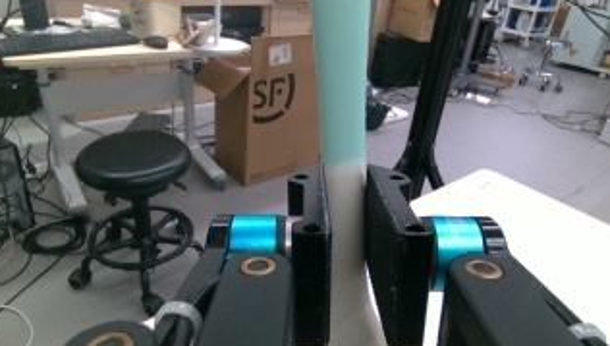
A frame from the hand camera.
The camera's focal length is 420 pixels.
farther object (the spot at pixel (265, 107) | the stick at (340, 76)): spot at pixel (265, 107)
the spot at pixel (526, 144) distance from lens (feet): 9
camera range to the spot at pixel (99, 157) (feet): 4
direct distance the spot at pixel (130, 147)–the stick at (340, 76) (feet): 4
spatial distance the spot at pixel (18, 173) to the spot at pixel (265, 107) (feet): 3
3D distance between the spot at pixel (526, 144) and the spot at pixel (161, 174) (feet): 8
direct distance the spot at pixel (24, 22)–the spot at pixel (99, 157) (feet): 2
